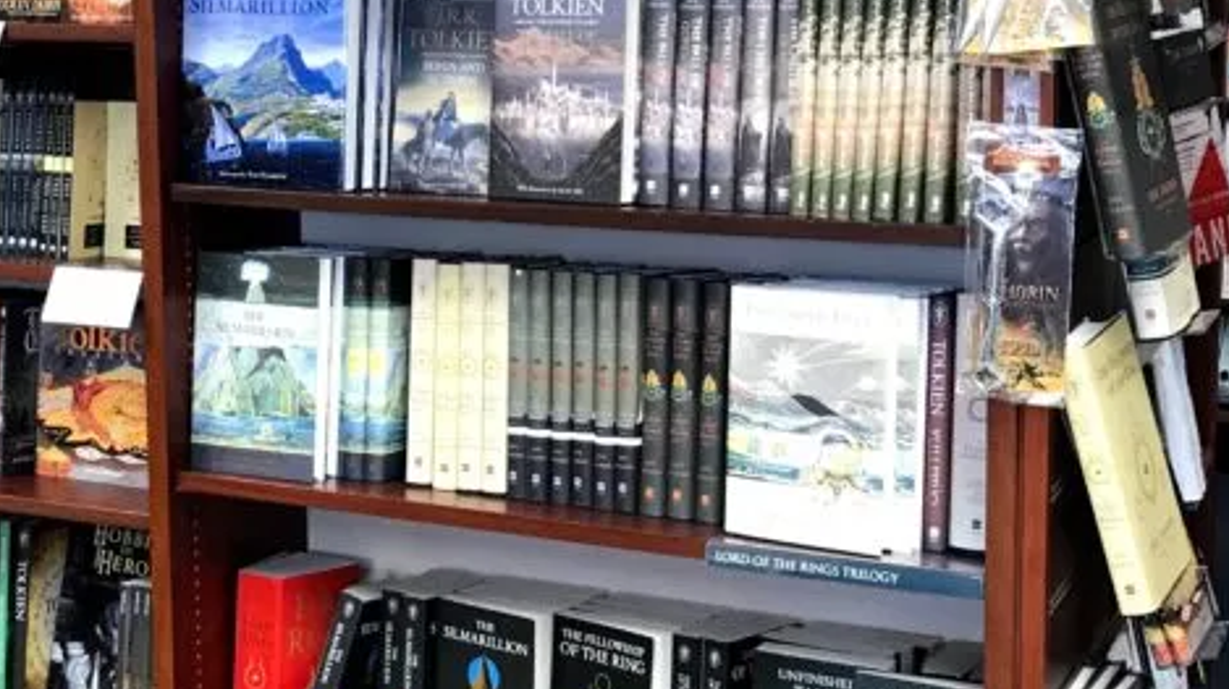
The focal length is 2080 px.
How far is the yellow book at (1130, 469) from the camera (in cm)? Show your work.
Endpoints: (1084, 324), (1164, 614)
Real size ≈ 29.6 cm
Size in pixels = √((1164 - 1084)² + (614 - 324)²) = 301 px
Depth = focal length · real size / size in pixels = 2080 · 29.6 / 301 = 204.5 cm
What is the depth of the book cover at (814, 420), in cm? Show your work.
Endpoints: (826, 284), (826, 552)
Real size ≈ 27.9 cm
Size in pixels = 552 - 284 = 268 px
Depth = focal length · real size / size in pixels = 2080 · 27.9 / 268 = 216.5 cm
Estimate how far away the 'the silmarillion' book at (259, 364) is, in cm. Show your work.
Endpoints: (266, 251), (259, 477)
Real size ≈ 27.0 cm
Size in pixels = √((266 - 259)² + (477 - 251)²) = 226 px
Depth = focal length · real size / size in pixels = 2080 · 27.0 / 226 = 248.5 cm
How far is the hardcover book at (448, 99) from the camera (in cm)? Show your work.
Endpoints: (448, 0), (438, 196)
Real size ≈ 22.6 cm
Size in pixels = √((448 - 438)² + (196 - 0)²) = 196 px
Depth = focal length · real size / size in pixels = 2080 · 22.6 / 196 = 239.8 cm
